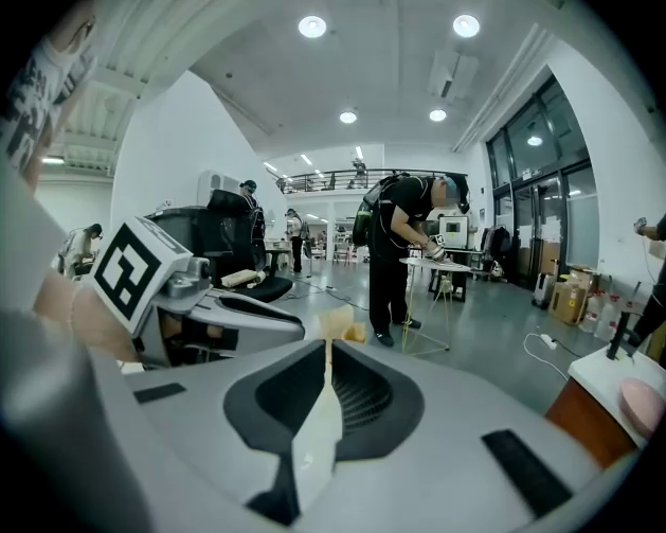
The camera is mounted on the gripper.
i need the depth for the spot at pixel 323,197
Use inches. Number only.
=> 191.9
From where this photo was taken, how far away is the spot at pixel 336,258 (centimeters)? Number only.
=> 494.5
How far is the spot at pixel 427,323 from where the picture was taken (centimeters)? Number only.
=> 135.3
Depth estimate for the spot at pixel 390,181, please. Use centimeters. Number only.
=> 104.5
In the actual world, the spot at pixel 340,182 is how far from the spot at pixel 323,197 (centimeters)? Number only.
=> 90.2
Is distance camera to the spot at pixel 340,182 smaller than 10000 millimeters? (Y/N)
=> Y
